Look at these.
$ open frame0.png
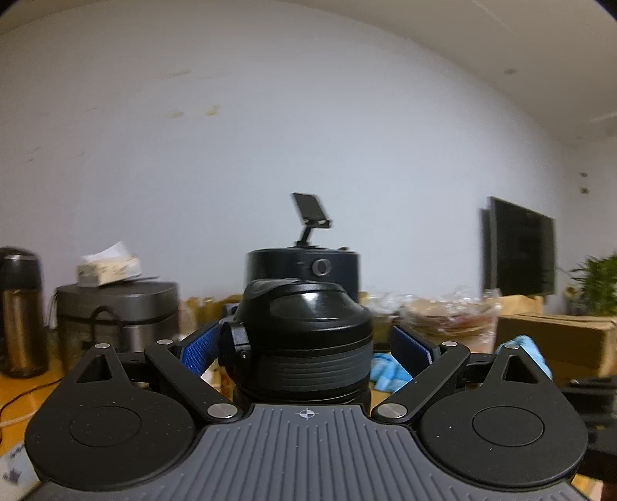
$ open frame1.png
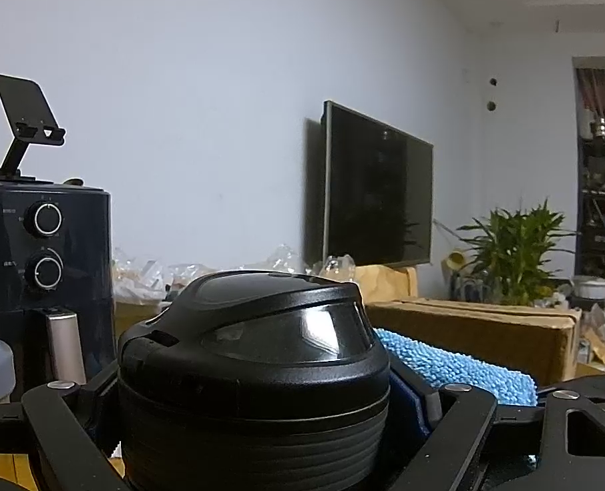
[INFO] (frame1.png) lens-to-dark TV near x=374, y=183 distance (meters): 1.820
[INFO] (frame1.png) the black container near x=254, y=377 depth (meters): 0.090
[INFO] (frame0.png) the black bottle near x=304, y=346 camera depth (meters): 0.106
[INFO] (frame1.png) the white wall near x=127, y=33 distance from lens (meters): 1.014
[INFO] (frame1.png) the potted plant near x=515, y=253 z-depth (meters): 1.902
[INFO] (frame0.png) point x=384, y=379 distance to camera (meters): 0.539
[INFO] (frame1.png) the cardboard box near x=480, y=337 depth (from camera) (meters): 0.467
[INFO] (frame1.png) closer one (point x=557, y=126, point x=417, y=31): point x=417, y=31
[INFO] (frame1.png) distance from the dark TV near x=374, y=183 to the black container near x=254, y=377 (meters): 1.770
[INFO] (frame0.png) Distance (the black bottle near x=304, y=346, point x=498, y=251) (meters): 1.537
